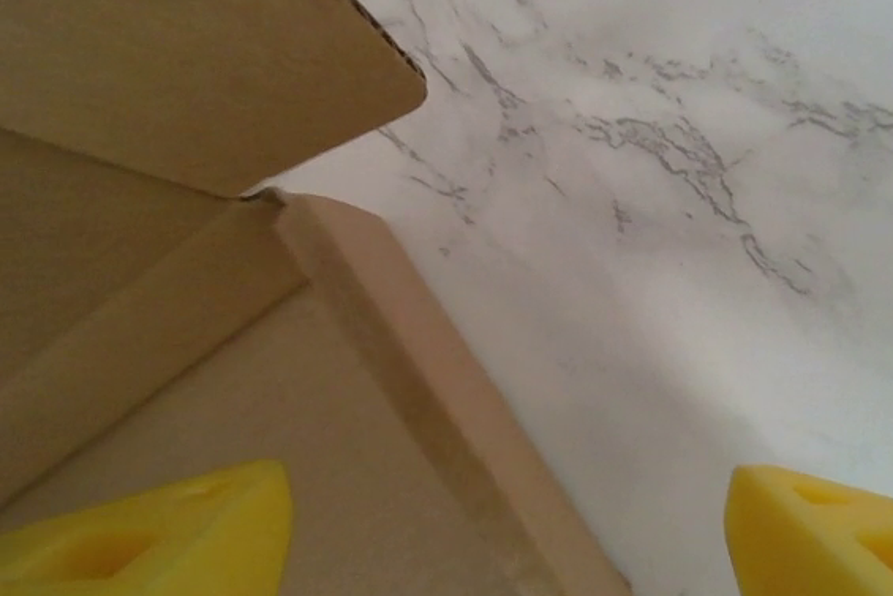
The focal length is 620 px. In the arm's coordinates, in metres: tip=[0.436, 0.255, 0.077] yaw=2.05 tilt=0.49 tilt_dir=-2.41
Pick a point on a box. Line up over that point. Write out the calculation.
Box: at (184, 52)
Spot straight below the gripper: (523, 457)
Gap right in the image ≈ -0.028 m
Gap up in the image ≈ 0.054 m
Image right, in the arm's axes = (cos(yaw), sin(yaw)) = (cos(2.05), sin(2.05)) = (-0.461, 0.887)
Image up, in the arm's axes = (-sin(yaw), cos(yaw)) = (-0.887, -0.461)
Move = gap right · image right + gap up · image up = -0.028 · (-0.461, 0.887) + 0.054 · (-0.887, -0.461) = (-0.035, -0.050) m
New position = tip + move = (0.436, 0.255) + (-0.035, -0.050) = (0.401, 0.205) m
Distance to move = √((-0.035)² + (-0.050)²) = 0.061 m
Lined up before moving (within 0.02 m)? 0.061 ≥ 0.02, so no
